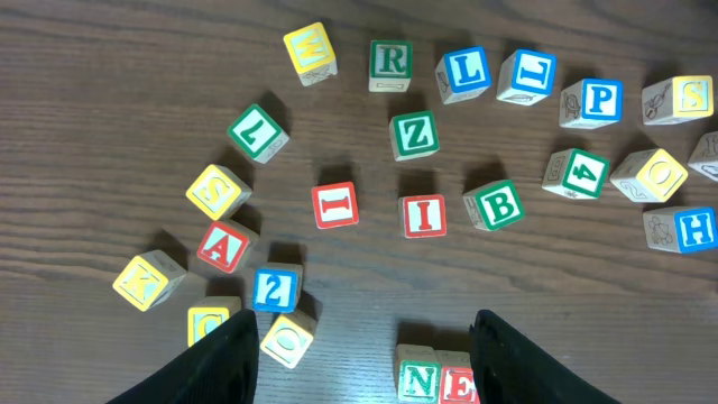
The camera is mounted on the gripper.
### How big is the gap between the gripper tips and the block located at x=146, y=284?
225 millimeters.

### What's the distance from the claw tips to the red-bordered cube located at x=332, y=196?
172 millimeters.

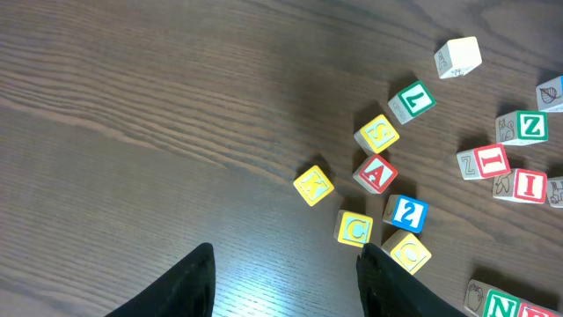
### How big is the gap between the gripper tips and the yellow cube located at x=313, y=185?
189 millimeters.

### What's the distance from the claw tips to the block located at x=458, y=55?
301 millimeters.

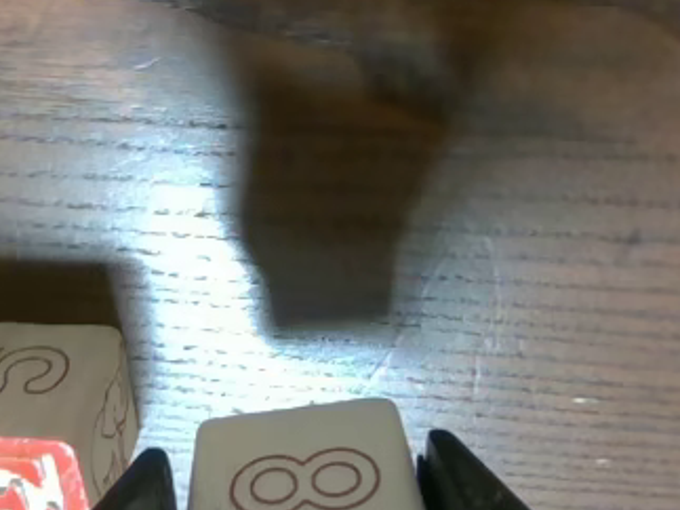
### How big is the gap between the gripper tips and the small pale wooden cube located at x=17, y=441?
43 millimeters.

